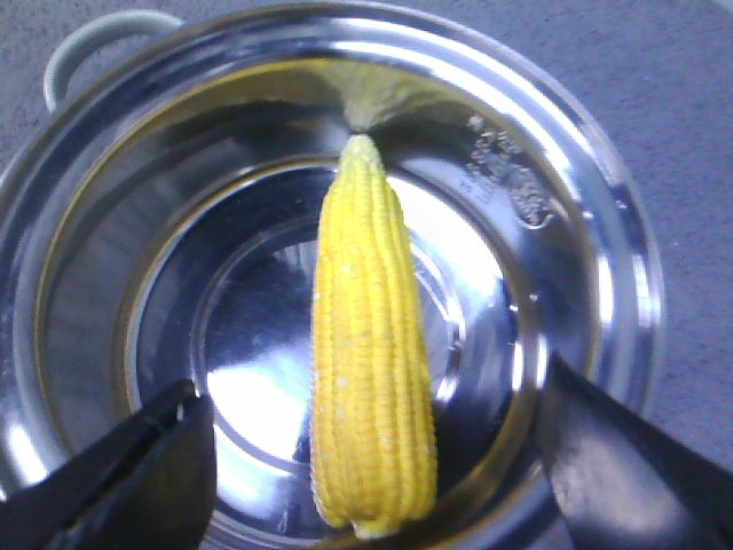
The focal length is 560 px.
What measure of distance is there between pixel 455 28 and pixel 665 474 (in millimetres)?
197

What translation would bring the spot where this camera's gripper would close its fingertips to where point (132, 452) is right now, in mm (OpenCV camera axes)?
(-38, -3, -31)

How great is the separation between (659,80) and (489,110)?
242mm

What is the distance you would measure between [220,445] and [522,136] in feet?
0.64

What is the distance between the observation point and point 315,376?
0.24m

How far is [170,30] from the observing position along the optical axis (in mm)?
248

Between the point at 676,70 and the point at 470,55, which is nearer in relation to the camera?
the point at 470,55

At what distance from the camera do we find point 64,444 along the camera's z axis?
0.19m

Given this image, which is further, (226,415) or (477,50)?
(226,415)

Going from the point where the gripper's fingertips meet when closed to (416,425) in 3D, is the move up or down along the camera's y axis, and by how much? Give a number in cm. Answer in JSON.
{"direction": "down", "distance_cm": 3.1}

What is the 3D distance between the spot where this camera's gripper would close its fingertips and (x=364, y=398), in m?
0.10

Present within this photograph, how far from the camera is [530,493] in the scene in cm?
17.9

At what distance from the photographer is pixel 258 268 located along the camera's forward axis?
0.30 metres

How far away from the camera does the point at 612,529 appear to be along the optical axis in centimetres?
8.7

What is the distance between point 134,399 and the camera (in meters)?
0.26

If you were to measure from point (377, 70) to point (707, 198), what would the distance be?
0.838ft

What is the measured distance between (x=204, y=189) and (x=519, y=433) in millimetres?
179

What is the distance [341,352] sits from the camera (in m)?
0.23

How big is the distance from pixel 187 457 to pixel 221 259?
20.0 cm

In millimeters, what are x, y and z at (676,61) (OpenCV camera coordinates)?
(228, -145, 413)

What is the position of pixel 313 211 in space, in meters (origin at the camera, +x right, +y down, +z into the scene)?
(-0.027, -0.027, 0.303)

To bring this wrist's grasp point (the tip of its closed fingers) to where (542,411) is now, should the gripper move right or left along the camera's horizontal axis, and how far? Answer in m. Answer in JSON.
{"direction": "right", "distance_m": 0.033}

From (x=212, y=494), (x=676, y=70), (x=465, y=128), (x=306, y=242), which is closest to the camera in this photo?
(x=212, y=494)

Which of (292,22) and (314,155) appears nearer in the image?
(292,22)

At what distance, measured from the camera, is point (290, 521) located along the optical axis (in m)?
0.24

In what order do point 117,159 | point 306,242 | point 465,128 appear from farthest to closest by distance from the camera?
point 306,242
point 465,128
point 117,159

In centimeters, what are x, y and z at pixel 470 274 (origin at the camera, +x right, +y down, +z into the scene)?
(5.4, 0.6, 28.3)
